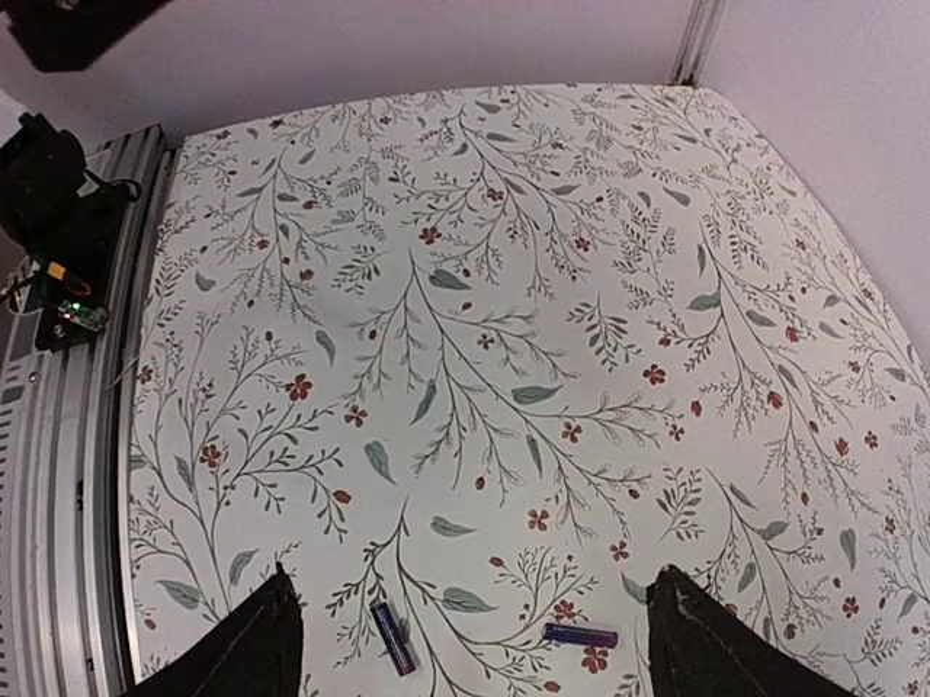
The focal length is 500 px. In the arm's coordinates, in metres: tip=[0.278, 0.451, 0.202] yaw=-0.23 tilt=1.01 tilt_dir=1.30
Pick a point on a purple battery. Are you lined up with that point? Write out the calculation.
Purple battery: at (557, 632)
Spot straight below the gripper: (455, 616)
Offset right in the picture ≈ 0.056 m
Offset up in the picture ≈ -0.012 m
Picture right, in the arm's axes = (cos(yaw), sin(yaw)) = (cos(-0.23), sin(-0.23)) = (0.974, -0.228)
Picture up, in the arm's axes = (-sin(yaw), cos(yaw)) = (0.228, 0.974)
Move = offset right × picture right + offset up × picture up = 0.056 × (0.974, -0.228) + (-0.012) × (0.228, 0.974) = (0.052, -0.024) m
New position = tip + move = (0.278, 0.451) + (0.052, -0.024) = (0.330, 0.427) m
Length of the move = √(0.052² + (-0.024)²) = 0.057 m
Lined up (within 0.02 m)? 0.057 ≥ 0.02, so no
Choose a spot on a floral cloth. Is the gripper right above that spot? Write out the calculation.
Floral cloth: at (499, 352)
Spot straight below the gripper: (455, 616)
Offset right in the picture ≈ 0.032 m
Offset up in the picture ≈ 0.174 m
Picture right, in the arm's axes = (cos(yaw), sin(yaw)) = (cos(-0.23), sin(-0.23)) = (0.974, -0.228)
Picture up, in the arm's axes = (-sin(yaw), cos(yaw)) = (0.228, 0.974)
Move = offset right × picture right + offset up × picture up = 0.032 × (0.974, -0.228) + 0.174 × (0.228, 0.974) = (0.071, 0.162) m
New position = tip + move = (0.278, 0.451) + (0.071, 0.162) = (0.349, 0.613) m
Length of the move = √(0.071² + 0.162²) = 0.177 m
Lined up (within 0.02 m)? 0.177 ≥ 0.02, so no
